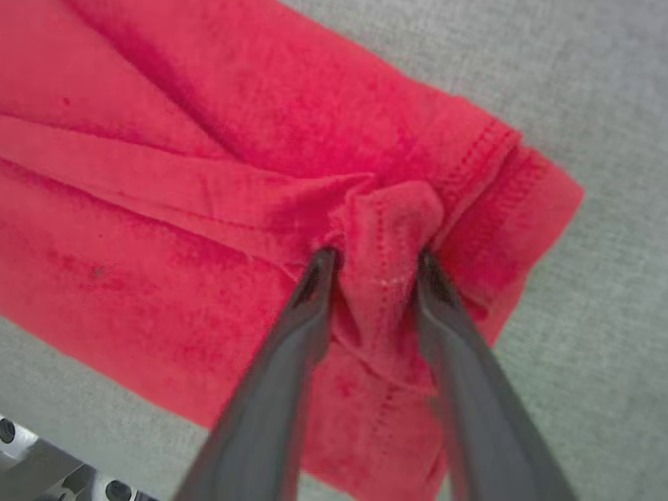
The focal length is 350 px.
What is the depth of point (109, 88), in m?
0.109
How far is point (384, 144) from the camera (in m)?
0.103
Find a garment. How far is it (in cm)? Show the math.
Position in the image: (124, 163)
Edge pixels: (105, 374), (286, 6)
Size in the image = sqrt((286 - 105)^2 + (374 - 6)^2) = 410 px
Real size ≈ 13.9 cm
Depth = focal length * real size / size in the image = 350 * 13.9 / 410 = 11.9 cm
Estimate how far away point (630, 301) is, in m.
0.100
